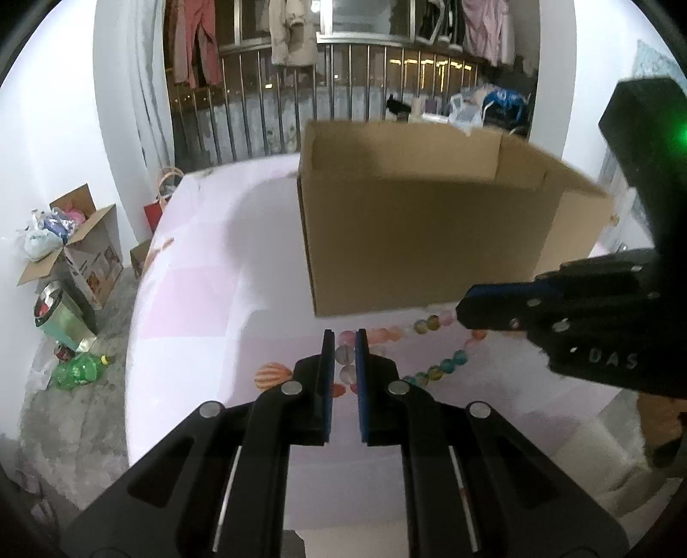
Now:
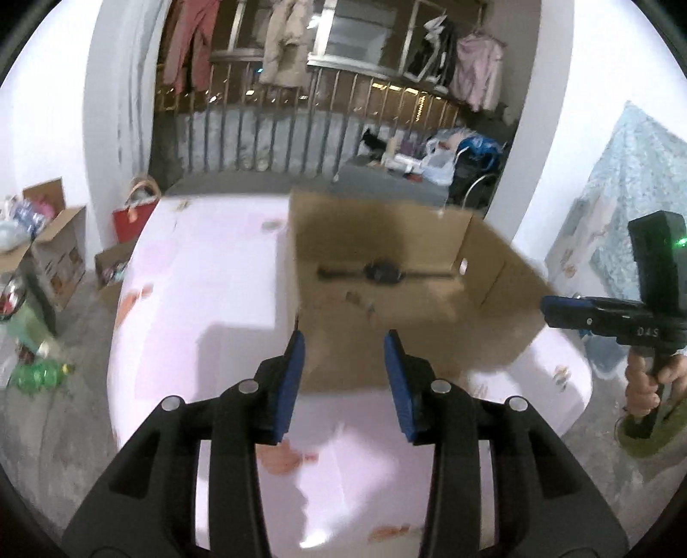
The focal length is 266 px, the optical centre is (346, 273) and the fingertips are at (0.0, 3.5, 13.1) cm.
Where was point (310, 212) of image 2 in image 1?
[328, 137]
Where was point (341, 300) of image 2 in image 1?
[368, 215]
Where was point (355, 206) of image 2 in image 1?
[377, 128]
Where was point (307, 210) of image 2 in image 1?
[324, 136]
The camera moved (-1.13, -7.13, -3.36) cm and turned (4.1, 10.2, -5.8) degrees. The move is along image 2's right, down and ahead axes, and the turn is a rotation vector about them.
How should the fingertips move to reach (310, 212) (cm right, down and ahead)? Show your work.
In image 1: (328, 137)
Lens distortion: too large to triangulate
Depth by eye ~ 34.9 cm
Right of the camera ~ -4.8 cm
Down from the camera ~ -8.2 cm
Offset = (right, down, depth) - fingertips = (-4.8, -8.2, 34.9) - (0.0, 3.5, 13.1) = (-4.8, -11.7, 21.8) cm
Between the fingers? no
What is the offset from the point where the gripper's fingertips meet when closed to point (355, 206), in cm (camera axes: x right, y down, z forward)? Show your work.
In image 1: (377, 128)
Lens distortion: too large to triangulate
Depth by eye ~ 35.5 cm
Right of the camera ~ 1.3 cm
Down from the camera ~ -9.2 cm
Offset = (right, down, depth) - fingertips = (1.3, -9.2, 35.5) - (0.0, 3.5, 13.1) = (1.3, -12.7, 22.4) cm
Between the fingers? no
